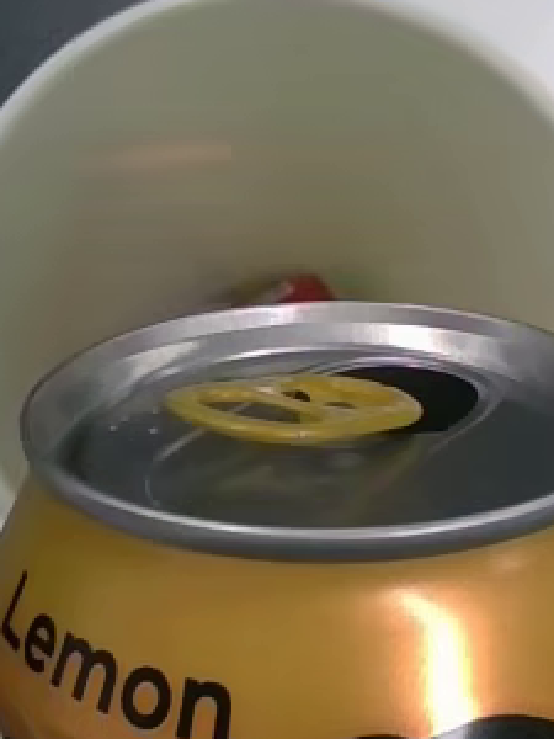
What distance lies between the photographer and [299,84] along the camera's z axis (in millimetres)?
354

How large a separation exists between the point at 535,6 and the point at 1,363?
0.454 m

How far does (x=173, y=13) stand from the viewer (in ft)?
1.025

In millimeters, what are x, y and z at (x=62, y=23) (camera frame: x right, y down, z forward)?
(-311, -505, 1470)

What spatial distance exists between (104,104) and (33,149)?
3.2 centimetres

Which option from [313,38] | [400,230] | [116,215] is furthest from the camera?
[400,230]

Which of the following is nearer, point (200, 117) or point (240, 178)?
point (200, 117)

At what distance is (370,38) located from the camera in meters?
0.330

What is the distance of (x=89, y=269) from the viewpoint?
0.383 metres

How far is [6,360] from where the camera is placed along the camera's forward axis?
308mm

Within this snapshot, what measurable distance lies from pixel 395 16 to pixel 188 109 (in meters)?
0.080

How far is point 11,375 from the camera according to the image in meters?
0.306

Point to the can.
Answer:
(341, 720)

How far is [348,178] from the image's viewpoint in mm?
399

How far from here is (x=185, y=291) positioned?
471mm

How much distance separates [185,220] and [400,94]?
0.113 metres

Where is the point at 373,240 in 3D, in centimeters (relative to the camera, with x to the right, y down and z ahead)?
(4.3, -5.6, 42.7)

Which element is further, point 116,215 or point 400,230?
point 400,230
